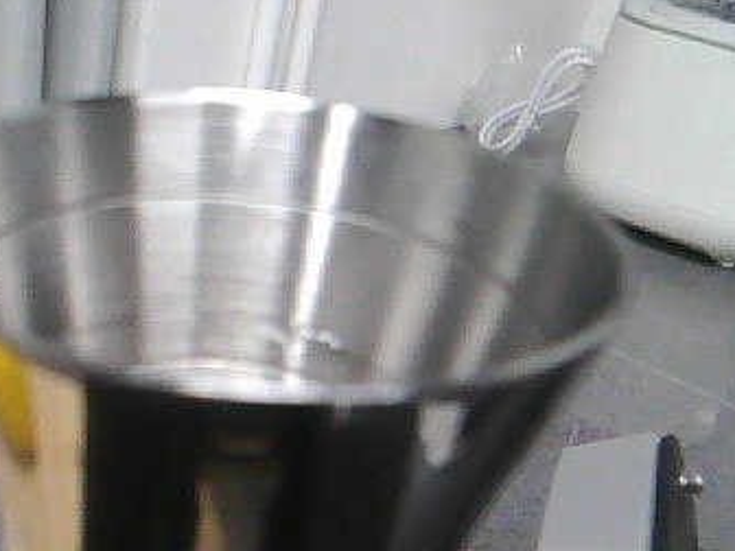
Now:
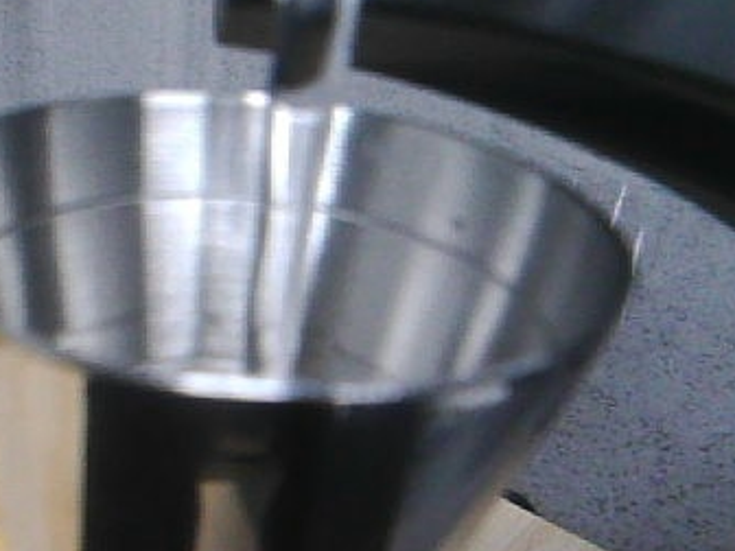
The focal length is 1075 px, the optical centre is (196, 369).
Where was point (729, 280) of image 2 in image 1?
out of view
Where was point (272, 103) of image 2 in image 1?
moved
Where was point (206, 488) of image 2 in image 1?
moved
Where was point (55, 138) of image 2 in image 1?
moved
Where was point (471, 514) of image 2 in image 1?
on the gripper
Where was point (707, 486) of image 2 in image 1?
out of view
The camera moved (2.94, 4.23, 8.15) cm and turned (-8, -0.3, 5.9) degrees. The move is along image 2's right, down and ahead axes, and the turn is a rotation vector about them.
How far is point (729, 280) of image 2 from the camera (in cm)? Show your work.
Match in image 1: out of view, so can't triangulate
Depth by eye ≈ 42.0 cm
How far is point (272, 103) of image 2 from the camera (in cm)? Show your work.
Match in image 1: it moved, so can't triangulate
Depth by eye ≈ 11.0 cm
